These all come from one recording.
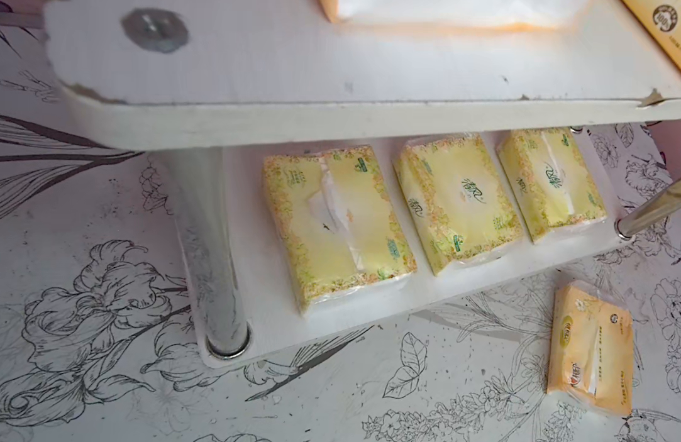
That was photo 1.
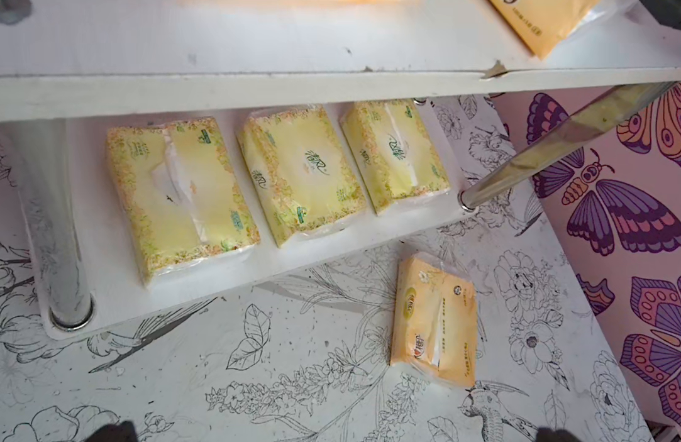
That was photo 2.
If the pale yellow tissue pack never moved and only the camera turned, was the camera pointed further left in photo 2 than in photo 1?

no

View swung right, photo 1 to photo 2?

yes

